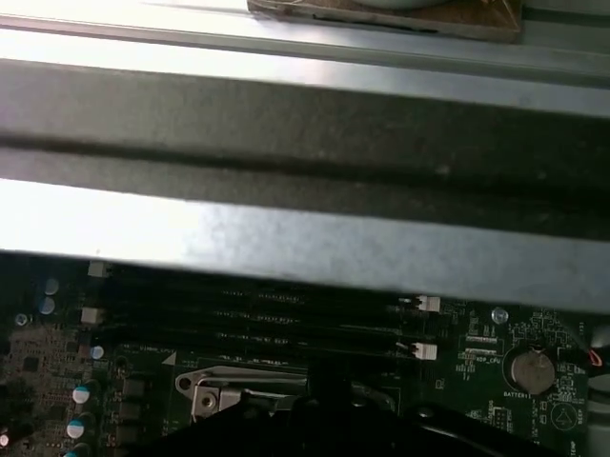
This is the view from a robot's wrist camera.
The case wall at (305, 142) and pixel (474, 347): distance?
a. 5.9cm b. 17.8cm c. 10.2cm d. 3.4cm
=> b. 17.8cm
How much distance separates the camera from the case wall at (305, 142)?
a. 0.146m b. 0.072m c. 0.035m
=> c. 0.035m
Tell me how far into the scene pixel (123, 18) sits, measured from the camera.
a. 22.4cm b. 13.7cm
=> a. 22.4cm
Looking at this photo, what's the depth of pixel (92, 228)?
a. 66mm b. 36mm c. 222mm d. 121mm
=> b. 36mm
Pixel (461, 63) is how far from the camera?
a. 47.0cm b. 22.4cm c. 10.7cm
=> b. 22.4cm
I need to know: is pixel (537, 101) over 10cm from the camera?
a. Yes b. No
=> a. Yes
